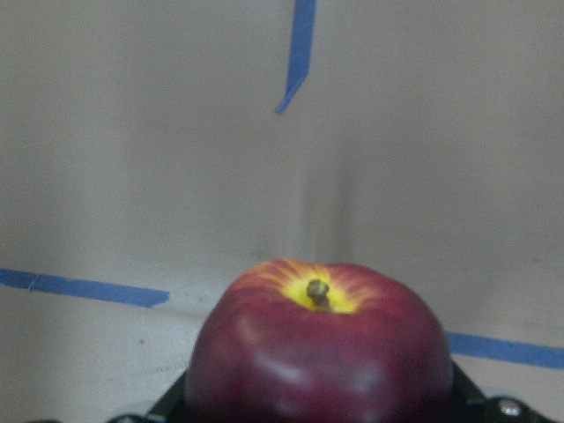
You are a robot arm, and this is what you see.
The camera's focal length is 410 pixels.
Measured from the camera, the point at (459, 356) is 7.4 inches away.
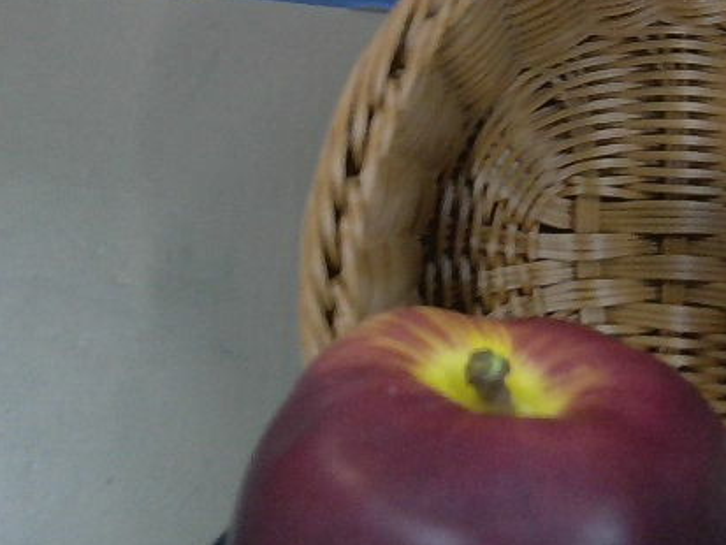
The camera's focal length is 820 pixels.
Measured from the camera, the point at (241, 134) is 10.8 inches away.
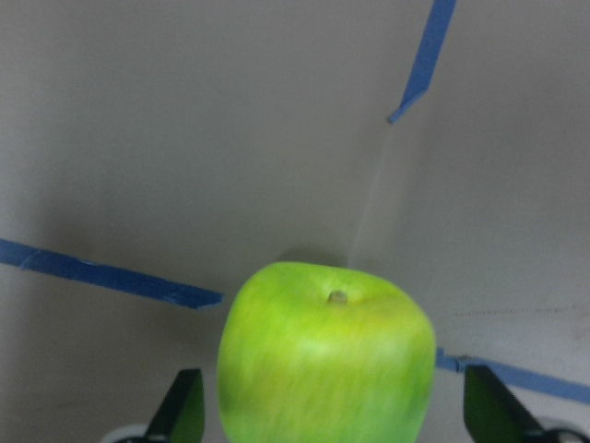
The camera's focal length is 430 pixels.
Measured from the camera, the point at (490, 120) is 7.7 inches away.
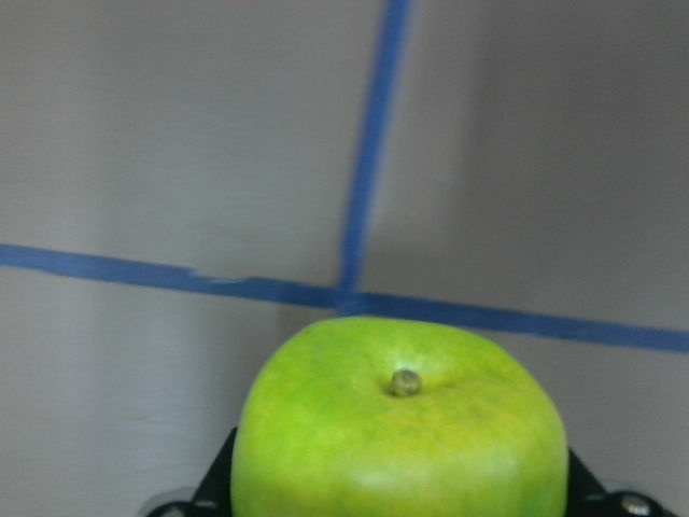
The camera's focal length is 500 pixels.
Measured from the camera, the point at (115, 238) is 7.9 inches away.
